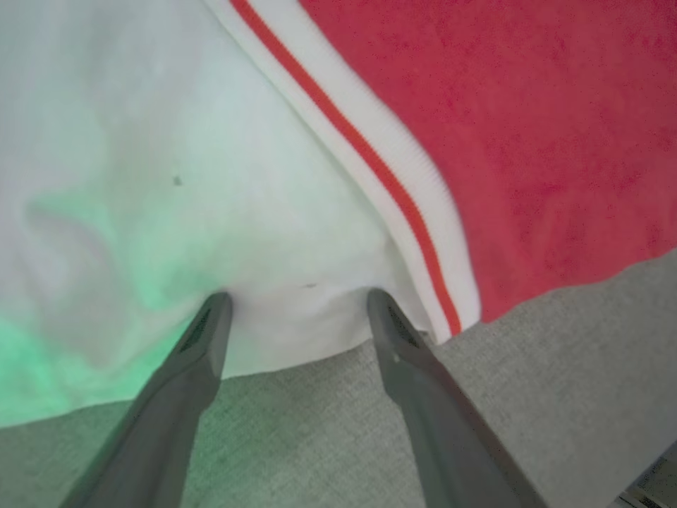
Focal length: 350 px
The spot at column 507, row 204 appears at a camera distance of 4.8 inches.
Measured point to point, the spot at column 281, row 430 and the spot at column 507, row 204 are 4.3 inches apart.
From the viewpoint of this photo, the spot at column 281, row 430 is 4.7 inches away.
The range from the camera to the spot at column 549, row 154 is 4.8 inches.
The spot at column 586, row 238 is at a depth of 5.1 inches.
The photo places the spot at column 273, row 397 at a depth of 4.6 inches.
